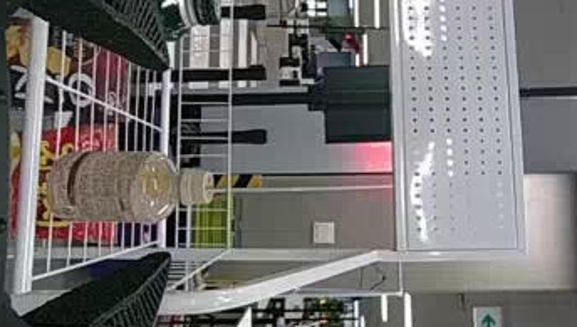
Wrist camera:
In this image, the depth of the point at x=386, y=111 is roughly 1.49 meters.
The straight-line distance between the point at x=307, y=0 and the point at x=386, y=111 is 8.31 meters.
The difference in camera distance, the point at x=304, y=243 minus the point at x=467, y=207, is 1.64 meters.
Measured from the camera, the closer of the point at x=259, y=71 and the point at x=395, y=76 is the point at x=395, y=76.
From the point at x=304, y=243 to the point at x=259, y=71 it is 1.02 meters.
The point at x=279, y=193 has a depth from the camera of 2.20 meters.
